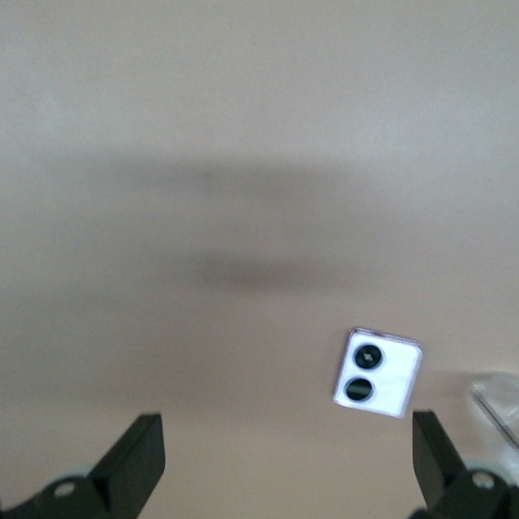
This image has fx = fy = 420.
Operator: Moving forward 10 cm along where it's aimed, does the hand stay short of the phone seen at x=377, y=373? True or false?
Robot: True.
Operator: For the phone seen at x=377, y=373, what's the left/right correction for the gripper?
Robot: 3.1 in right.
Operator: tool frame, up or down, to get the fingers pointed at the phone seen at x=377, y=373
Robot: Down.
